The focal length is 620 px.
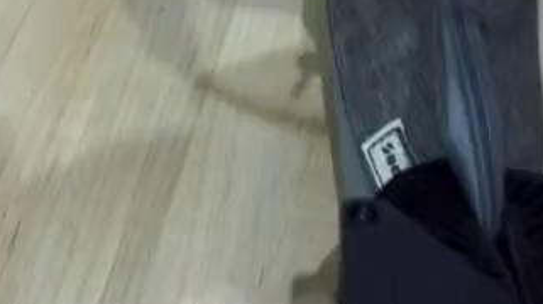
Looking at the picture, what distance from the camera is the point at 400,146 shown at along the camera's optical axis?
0.654ft

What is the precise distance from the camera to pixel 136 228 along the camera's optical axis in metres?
0.26

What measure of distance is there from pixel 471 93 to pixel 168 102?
150mm

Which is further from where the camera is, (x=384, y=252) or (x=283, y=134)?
(x=283, y=134)

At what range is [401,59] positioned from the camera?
20.1cm

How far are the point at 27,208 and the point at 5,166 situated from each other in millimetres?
22

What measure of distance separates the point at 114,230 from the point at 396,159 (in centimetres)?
12.4

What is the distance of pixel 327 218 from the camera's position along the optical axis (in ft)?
0.86

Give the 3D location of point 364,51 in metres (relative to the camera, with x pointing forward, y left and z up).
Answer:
(0.212, -0.032, 0.035)

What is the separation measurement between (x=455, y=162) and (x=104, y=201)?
0.15 metres

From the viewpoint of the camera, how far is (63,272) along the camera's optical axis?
25.1cm

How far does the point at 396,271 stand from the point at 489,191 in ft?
0.15

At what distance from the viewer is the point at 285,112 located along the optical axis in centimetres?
28.4

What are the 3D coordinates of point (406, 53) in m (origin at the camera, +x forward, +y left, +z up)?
(0.199, -0.045, 0.033)

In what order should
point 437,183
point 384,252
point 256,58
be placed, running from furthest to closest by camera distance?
point 256,58 → point 437,183 → point 384,252

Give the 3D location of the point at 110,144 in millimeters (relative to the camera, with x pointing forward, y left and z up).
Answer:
(275, 69, 3)

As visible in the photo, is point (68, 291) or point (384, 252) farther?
point (68, 291)

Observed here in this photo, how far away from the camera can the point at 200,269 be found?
0.829ft

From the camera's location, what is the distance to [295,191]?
0.27 metres

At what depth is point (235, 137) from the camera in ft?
0.91

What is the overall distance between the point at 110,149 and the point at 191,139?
35 mm

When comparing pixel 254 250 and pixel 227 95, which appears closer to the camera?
pixel 254 250

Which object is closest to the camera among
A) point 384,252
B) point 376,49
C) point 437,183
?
point 384,252
